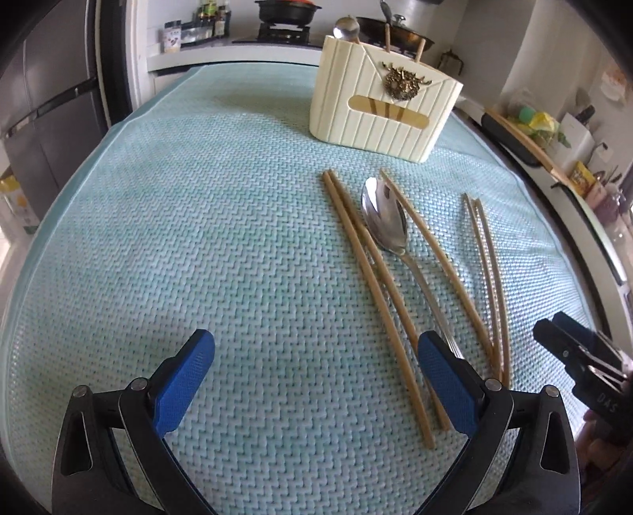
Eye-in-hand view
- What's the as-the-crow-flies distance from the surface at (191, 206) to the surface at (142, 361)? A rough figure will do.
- roughly 12 centimeters
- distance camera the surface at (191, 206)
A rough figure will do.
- roughly 17 centimeters
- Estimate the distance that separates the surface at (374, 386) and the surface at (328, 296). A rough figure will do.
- roughly 6 centimeters
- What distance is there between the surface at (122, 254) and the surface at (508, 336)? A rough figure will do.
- roughly 30 centimeters
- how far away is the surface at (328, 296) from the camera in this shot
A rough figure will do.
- roughly 15 centimeters
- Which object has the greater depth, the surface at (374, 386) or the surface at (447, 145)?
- the surface at (447, 145)
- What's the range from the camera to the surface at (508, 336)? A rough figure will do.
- roughly 14 centimeters
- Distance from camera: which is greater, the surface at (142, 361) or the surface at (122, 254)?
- the surface at (122, 254)
